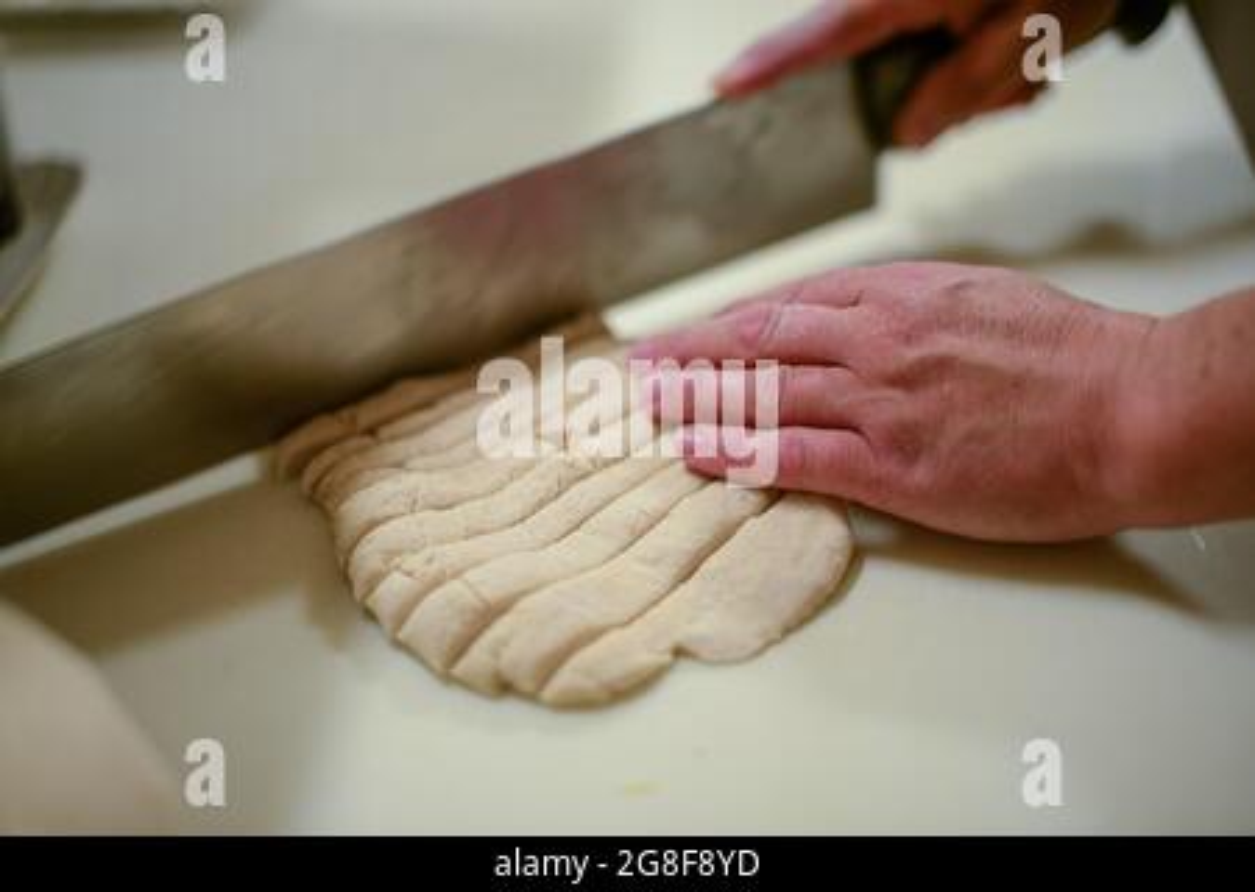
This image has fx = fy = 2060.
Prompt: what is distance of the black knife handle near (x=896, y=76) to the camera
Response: 74.7 centimeters

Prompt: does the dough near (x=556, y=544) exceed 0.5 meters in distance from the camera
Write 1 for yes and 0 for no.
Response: 1

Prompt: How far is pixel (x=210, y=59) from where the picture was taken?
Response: 87.9 centimeters

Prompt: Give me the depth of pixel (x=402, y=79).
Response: 85.5 centimeters

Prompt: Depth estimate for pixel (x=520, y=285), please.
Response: 69.3 centimeters

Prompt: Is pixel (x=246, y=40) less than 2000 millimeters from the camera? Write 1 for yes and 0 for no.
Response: 1

